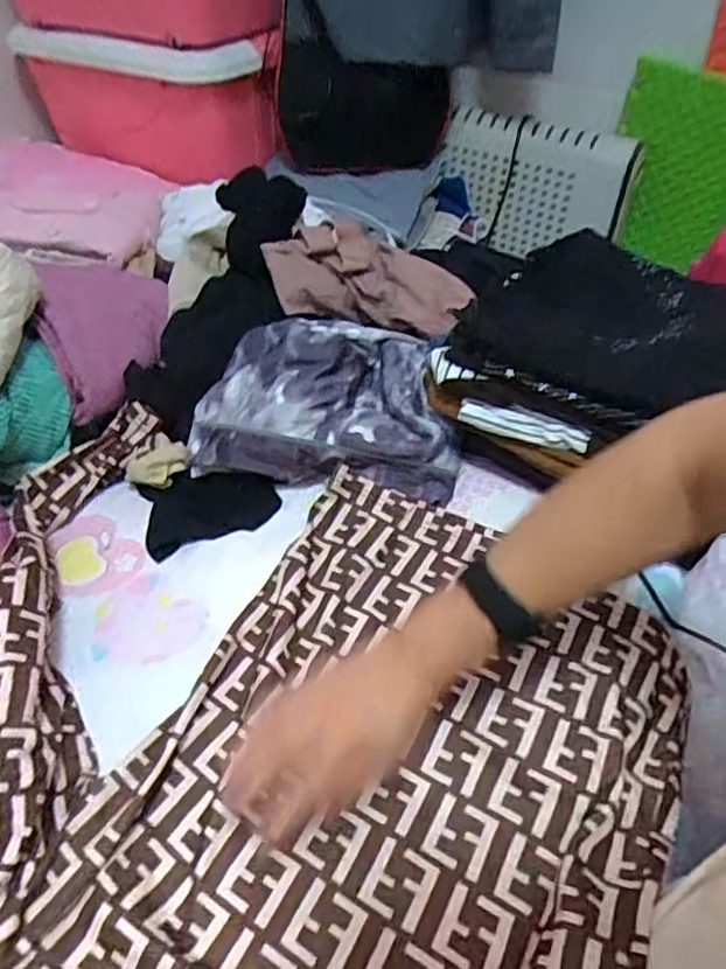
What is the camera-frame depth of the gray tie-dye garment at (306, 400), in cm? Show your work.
Edges: (192, 420), (458, 450)
Real span parallel to the image plane ≈ 29.2 cm
Span in the image = √((458 - 192)² + (450 - 420)²) = 268 px
Focal length ≈ 650 px
Depth = focal length × real span / span in the image = 650 × 29.2 / 268 = 70.8 cm
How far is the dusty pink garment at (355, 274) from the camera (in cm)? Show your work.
Edges: (264, 260), (473, 296)
Real span parallel to the image plane ≈ 25.9 cm
Span in the image = √((473 - 264)² + (296 - 260)²) = 212 px
Depth = focal length × real span / span in the image = 650 × 25.9 / 212 = 79.4 cm
